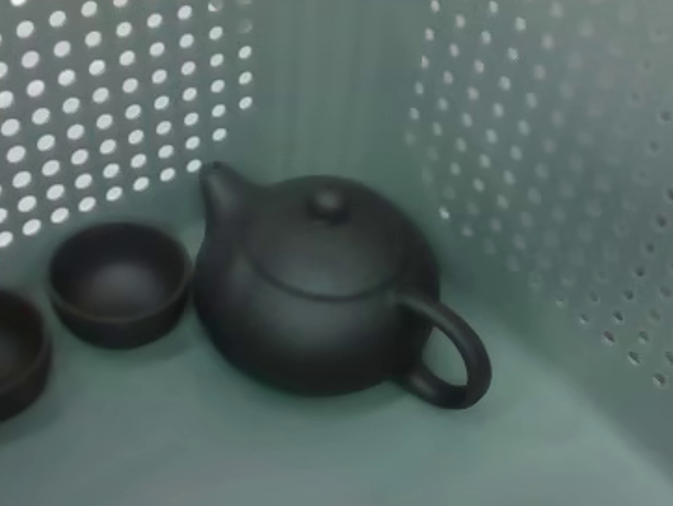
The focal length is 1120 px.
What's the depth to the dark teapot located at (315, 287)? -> 36.0 centimetres
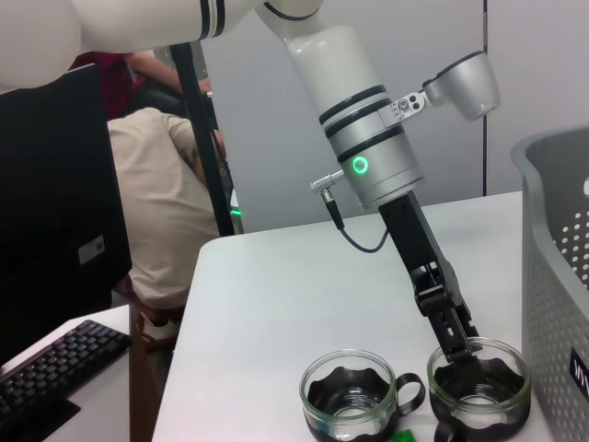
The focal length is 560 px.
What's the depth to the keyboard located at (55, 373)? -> 83.7 centimetres
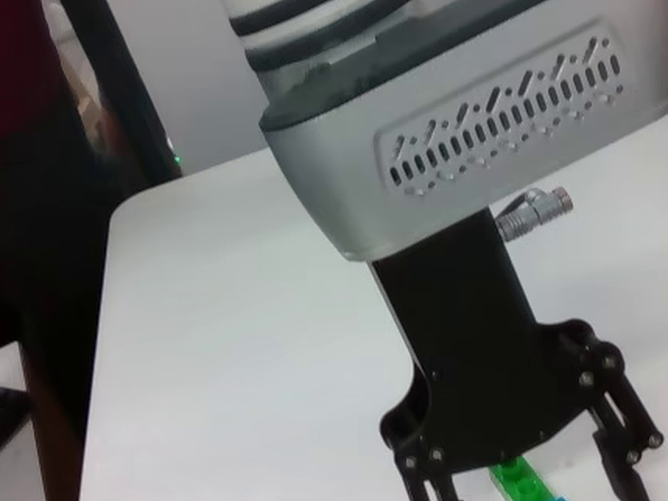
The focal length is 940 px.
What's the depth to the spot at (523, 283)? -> 50.2 centimetres
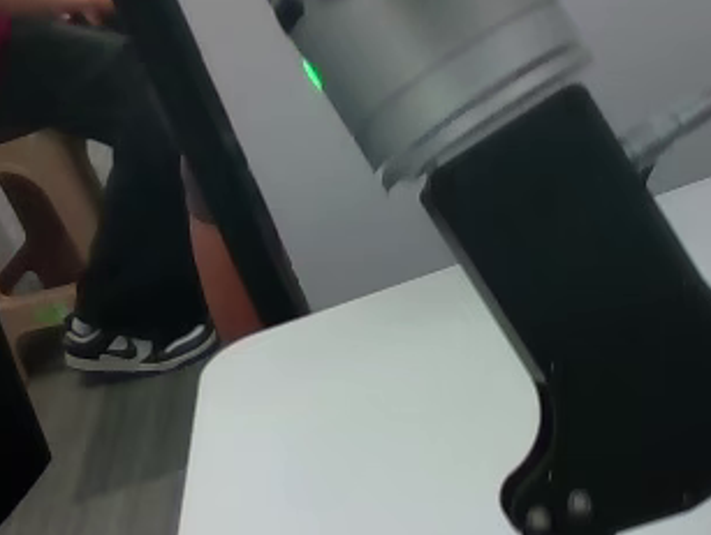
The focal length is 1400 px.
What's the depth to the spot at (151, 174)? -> 222.7 centimetres
